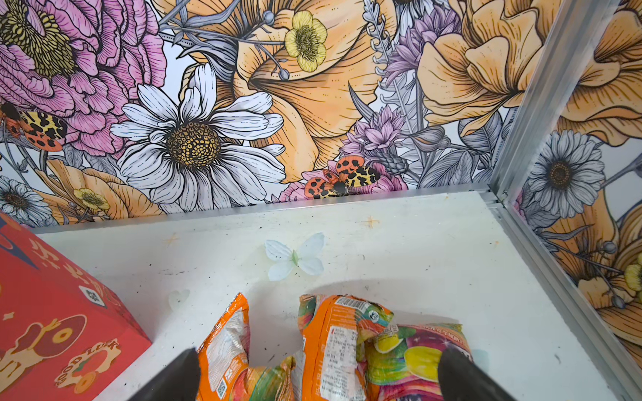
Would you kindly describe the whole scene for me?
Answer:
Several shiny, colourful packets lie on a whitish surface, with part of a red box at the left. A small pale butterfly-shaped decoration sits behind the packets. The panels at the back and right are covered in large illustrated flowers, with metal framing along their edges.
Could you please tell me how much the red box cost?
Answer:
I can't tell from the photo.
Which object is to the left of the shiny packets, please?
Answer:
A red box.
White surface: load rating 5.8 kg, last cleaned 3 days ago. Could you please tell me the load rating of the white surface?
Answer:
5.8 kg
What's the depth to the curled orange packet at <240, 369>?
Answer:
About 21 cm.
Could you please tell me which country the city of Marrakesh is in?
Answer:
Marrakesh is in Morocco.
